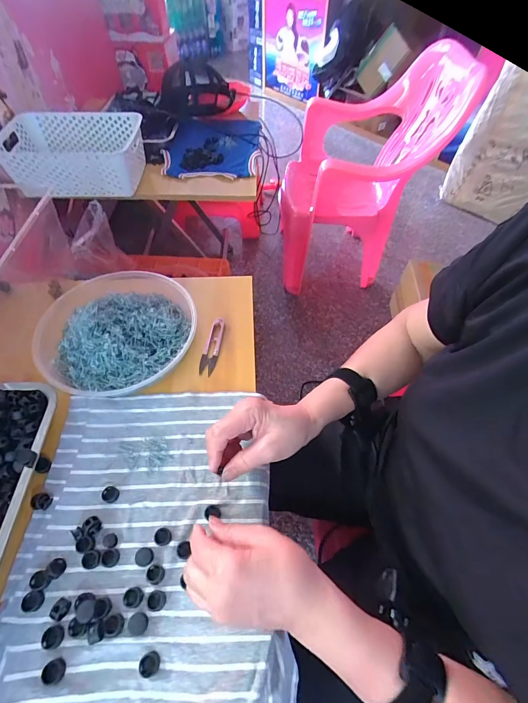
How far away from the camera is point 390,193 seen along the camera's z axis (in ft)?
3.611

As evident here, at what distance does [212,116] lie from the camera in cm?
96.1

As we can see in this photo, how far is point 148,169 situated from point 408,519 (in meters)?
0.971

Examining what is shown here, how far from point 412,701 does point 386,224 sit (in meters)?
1.206

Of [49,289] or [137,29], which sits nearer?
[49,289]

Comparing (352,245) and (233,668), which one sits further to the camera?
(352,245)

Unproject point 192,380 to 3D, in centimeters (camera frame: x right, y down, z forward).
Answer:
(-10.2, 4.1, 47.2)

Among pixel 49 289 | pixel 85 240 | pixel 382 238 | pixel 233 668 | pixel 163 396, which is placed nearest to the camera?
pixel 233 668

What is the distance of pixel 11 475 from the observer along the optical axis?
374 mm

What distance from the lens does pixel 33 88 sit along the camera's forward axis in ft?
2.881

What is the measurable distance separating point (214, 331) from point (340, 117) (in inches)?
48.11

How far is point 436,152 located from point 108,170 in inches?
32.99

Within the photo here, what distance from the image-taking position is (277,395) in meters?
1.027

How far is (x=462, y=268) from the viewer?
1.004ft

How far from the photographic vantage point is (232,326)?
1.751ft

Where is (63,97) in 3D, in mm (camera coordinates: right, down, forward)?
(-616, -779, 1011)

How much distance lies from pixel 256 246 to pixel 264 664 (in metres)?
1.325

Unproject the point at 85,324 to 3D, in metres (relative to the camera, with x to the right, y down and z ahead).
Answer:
(-0.235, -0.035, 0.436)

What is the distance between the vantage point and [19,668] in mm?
300

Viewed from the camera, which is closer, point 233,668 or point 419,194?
point 233,668

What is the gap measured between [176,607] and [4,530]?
0.191 meters

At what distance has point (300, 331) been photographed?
46.82 inches

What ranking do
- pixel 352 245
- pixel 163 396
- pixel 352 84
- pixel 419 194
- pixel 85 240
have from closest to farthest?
pixel 163 396 < pixel 85 240 < pixel 352 245 < pixel 419 194 < pixel 352 84
